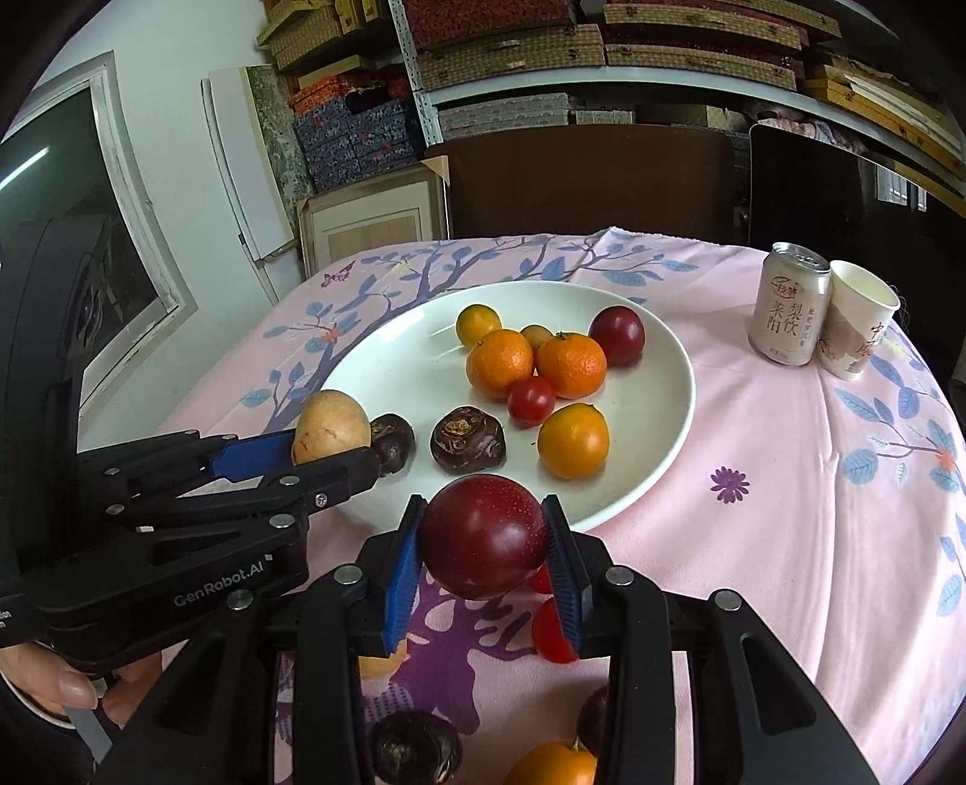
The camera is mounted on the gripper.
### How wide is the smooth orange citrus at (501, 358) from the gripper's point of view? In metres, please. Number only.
0.045

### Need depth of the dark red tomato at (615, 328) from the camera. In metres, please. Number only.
0.233

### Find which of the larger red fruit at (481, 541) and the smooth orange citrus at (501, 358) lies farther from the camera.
smooth orange citrus

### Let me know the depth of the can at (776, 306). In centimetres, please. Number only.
21.2

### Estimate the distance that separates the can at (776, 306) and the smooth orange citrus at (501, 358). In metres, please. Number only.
0.218

